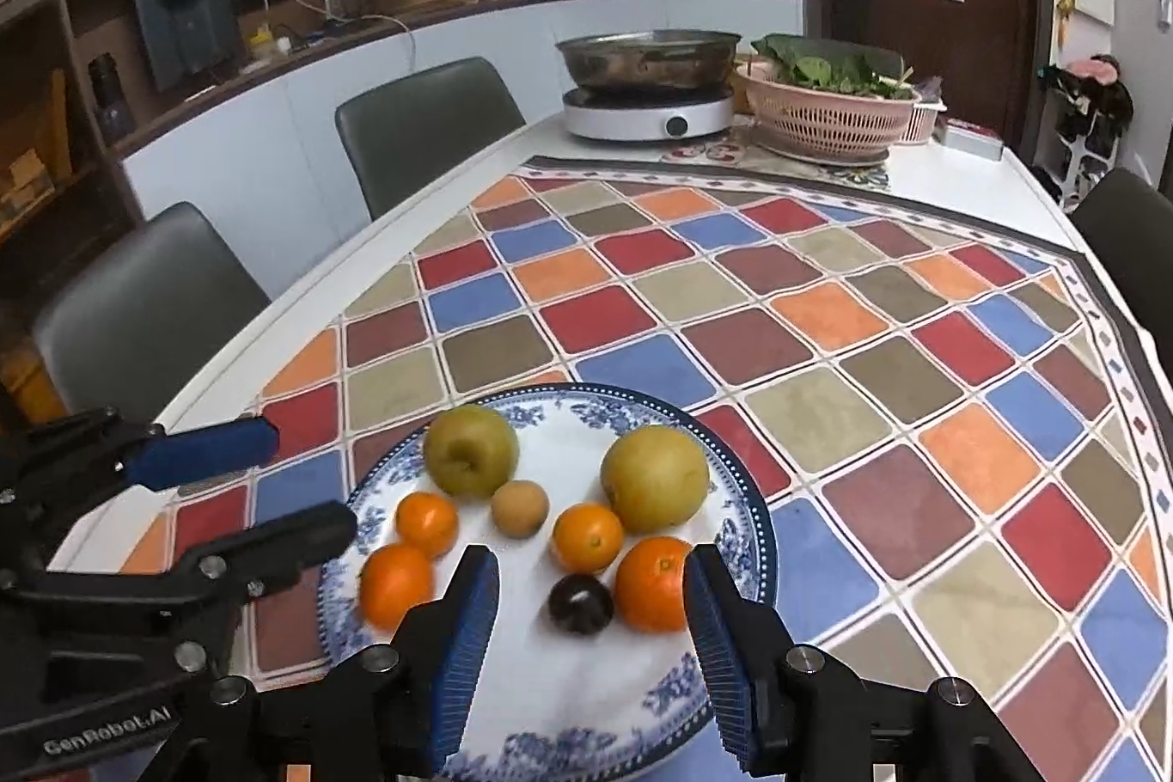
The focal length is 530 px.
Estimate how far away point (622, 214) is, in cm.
50.0
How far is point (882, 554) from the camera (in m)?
0.223
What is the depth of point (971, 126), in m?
0.645
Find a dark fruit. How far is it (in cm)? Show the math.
Location: (580, 602)
Edge pixels: (547, 604), (613, 604)
Size in the image = 613 - 547 = 66 px
Real size ~ 2.7 cm
Distance = focal length * real size / size in the image = 530 * 2.7 / 66 = 21.7 cm
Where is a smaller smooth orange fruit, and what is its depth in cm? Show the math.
Location: (589, 536)
Edge pixels: (552, 535), (623, 540)
Size in the image = sqrt((623 - 552)**2 + (540 - 535)**2) = 71 px
Real size ~ 3.0 cm
Distance = focal length * real size / size in the image = 530 * 3.0 / 71 = 22.4 cm
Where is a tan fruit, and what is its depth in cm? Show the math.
Location: (518, 505)
Edge pixels: (519, 480), (519, 538)
Size in the image = 538 - 480 = 58 px
Real size ~ 2.7 cm
Distance = focal length * real size / size in the image = 530 * 2.7 / 58 = 24.7 cm
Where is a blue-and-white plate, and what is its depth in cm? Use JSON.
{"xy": [565, 711], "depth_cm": 19.0}
